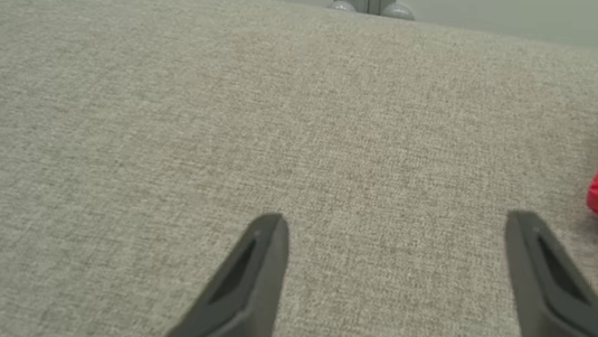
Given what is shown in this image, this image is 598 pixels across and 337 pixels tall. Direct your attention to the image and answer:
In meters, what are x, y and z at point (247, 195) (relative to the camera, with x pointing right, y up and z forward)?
(-0.015, -0.008, 0.174)

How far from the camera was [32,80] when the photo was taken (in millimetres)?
225

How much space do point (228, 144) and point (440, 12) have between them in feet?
1.476

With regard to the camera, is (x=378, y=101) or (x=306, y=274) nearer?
(x=306, y=274)

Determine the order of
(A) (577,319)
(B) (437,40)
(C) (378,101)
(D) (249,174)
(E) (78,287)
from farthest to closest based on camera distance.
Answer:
1. (B) (437,40)
2. (C) (378,101)
3. (D) (249,174)
4. (E) (78,287)
5. (A) (577,319)

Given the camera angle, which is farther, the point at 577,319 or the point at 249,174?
the point at 249,174

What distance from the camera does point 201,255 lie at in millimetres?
157

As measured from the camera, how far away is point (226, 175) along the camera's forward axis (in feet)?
0.597

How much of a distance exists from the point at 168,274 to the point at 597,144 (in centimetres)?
16.4

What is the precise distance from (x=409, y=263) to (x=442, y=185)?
3.8 cm

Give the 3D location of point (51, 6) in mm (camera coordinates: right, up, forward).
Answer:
(-119, 79, 285)

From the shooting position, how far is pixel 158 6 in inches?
11.63

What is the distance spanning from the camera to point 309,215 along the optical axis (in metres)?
0.169

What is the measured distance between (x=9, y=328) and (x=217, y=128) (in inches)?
3.59

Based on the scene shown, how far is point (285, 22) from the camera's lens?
0.282 meters

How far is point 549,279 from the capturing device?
0.085 metres

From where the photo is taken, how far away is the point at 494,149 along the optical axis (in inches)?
7.76

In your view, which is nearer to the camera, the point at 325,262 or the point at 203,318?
the point at 203,318

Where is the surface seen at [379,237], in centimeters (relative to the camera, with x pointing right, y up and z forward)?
(2.4, -2.1, 16.2)

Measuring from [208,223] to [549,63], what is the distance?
19.0 cm

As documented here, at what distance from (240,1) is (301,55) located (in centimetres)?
7.3

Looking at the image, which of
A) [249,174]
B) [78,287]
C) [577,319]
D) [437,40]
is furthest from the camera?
[437,40]

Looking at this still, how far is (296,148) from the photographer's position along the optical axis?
0.194 meters
